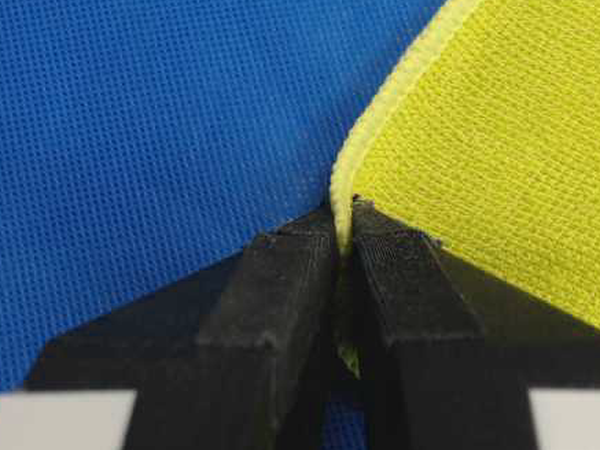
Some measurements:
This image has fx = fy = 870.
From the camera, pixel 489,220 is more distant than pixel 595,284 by 41 millimeters.
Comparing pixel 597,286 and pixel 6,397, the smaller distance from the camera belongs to pixel 6,397.
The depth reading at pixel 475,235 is 153 millimeters.
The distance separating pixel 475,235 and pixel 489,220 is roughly 4 millimeters.
